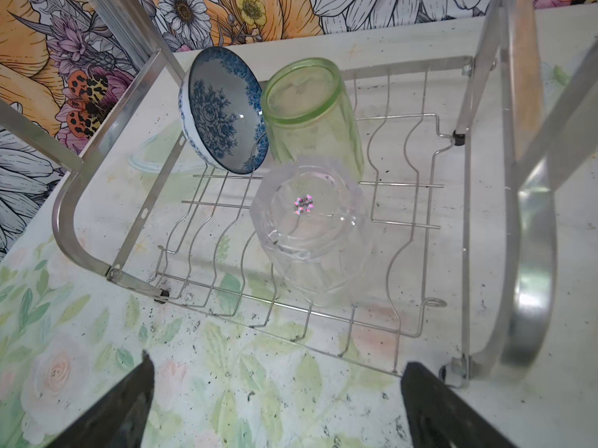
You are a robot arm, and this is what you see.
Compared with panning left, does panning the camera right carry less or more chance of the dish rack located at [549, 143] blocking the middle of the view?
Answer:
more
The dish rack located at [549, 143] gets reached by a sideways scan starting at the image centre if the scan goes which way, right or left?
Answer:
right
